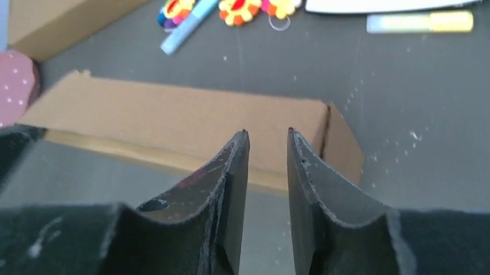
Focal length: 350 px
If someone looked at this image through the back of the sheet, on which side of the orange-and-yellow flower toy at pixel (239, 4) would they see the yellow marker at pixel (459, 21), right or left?
left

Name the side of the orange-and-yellow flower toy at pixel (239, 4) where the yellow marker at pixel (459, 21) is, right or left.
right

